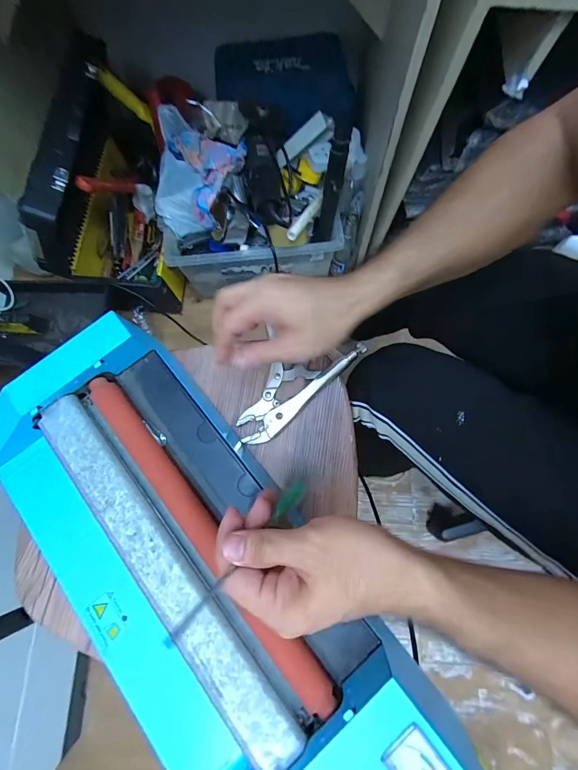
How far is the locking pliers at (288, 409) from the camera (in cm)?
37.1
